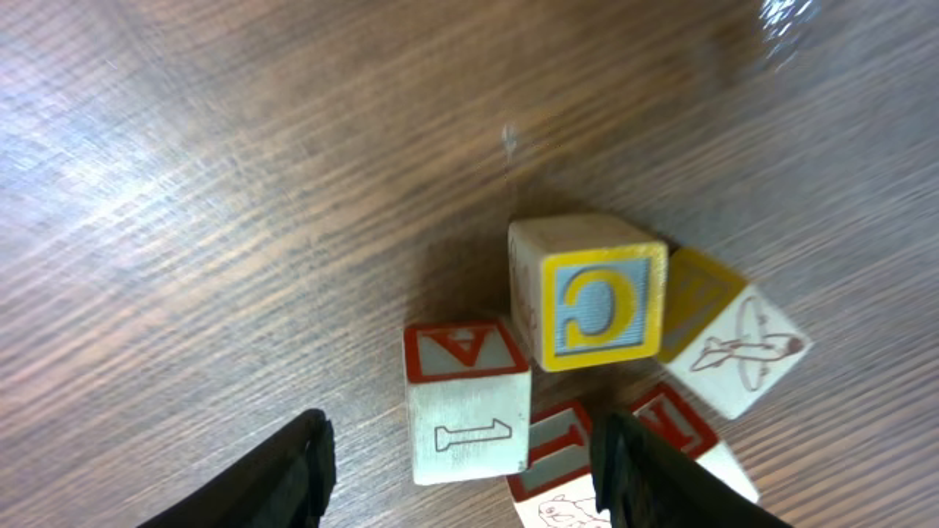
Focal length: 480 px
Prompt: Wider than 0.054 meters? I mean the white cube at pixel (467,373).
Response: No

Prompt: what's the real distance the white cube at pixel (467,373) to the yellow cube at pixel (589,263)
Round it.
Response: 0.04 meters

